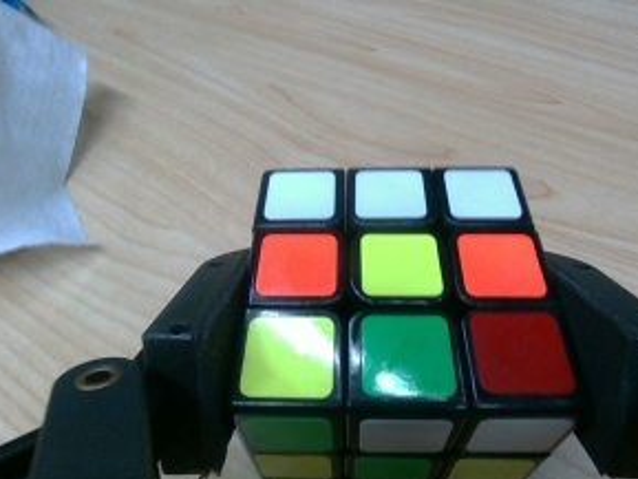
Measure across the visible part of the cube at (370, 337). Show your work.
Real size ≈ 5.1 cm
Opposite edges: (243, 337), (564, 337)
Size in the image = 564 - 243 = 321 px
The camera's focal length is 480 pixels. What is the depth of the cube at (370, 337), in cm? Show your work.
Depth = focal length × real size / size in the image = 480 × 5.1 / 321 = 7.6 cm
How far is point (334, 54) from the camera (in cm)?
25.5
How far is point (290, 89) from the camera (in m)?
0.233
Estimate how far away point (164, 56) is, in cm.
25.7
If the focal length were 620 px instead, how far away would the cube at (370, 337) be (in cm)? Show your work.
Depth = focal length × real size / size in the image = 620 × 5.1 / 321 = 9.9 cm
